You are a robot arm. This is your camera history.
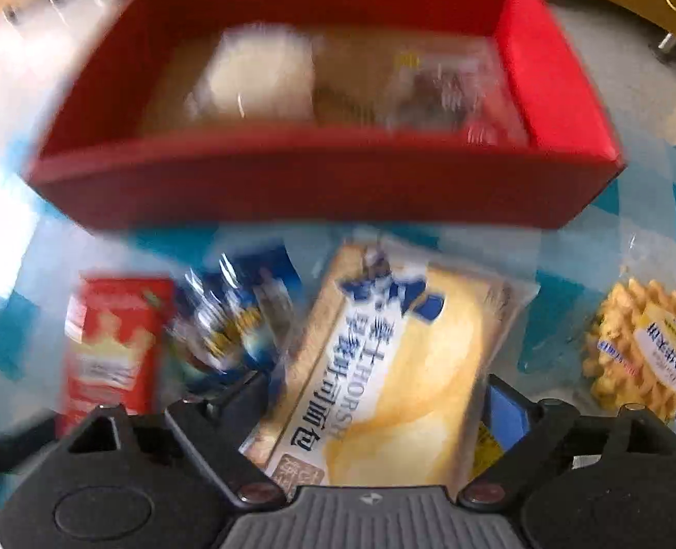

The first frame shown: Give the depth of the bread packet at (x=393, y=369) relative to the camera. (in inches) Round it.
Somewhere near 5 inches.
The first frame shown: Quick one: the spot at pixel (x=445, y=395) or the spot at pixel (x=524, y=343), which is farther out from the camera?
That would be the spot at pixel (x=524, y=343).
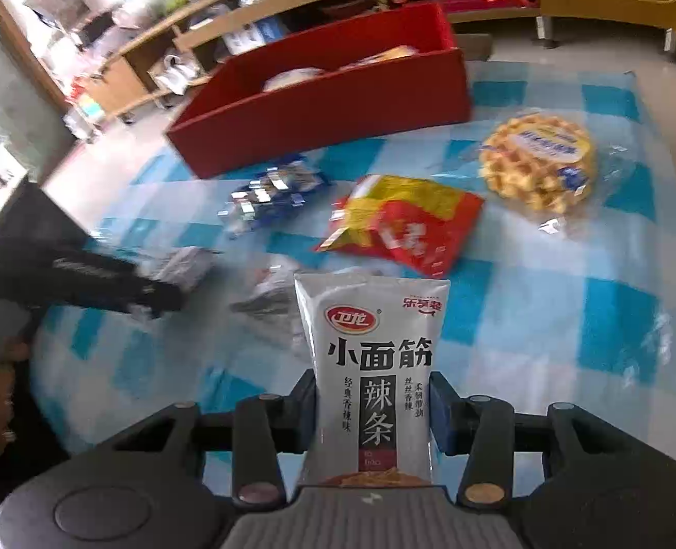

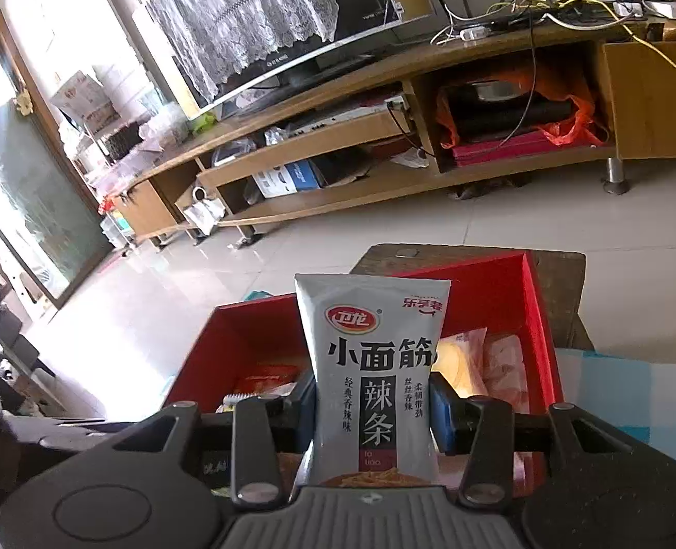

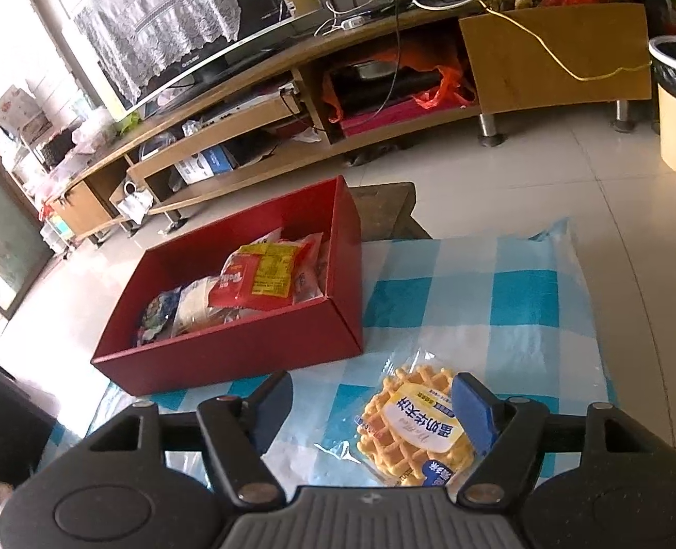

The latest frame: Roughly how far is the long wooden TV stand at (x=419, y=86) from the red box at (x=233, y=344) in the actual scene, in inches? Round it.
My estimate is 31 inches.
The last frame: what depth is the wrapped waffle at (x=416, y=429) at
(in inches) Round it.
It's 8 inches away.
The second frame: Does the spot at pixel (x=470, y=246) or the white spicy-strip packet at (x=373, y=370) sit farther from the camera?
I'd go with the spot at pixel (x=470, y=246).
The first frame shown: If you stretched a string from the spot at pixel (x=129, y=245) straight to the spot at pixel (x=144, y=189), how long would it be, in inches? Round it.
approx 2 inches
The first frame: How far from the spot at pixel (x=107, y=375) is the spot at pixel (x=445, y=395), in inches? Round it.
approx 6 inches
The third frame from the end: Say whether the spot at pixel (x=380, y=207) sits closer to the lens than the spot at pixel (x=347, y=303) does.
No
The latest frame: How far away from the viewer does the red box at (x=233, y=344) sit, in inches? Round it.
About 12 inches.
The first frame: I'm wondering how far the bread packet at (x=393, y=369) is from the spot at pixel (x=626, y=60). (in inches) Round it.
Around 37 inches.
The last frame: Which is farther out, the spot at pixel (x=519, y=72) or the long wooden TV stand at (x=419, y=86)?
Probably the long wooden TV stand at (x=419, y=86).
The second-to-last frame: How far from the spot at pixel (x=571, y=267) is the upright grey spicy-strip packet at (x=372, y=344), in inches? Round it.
Straight line: 12 inches.
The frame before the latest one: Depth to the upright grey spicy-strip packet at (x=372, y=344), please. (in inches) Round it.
The camera is 5 inches from the upright grey spicy-strip packet at (x=372, y=344).
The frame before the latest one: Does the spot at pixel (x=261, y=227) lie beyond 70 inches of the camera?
No
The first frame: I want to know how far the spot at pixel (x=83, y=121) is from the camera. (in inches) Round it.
7 inches, roughly.
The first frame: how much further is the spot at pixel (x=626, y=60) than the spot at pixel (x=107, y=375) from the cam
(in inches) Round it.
The spot at pixel (x=626, y=60) sits 17 inches further back.
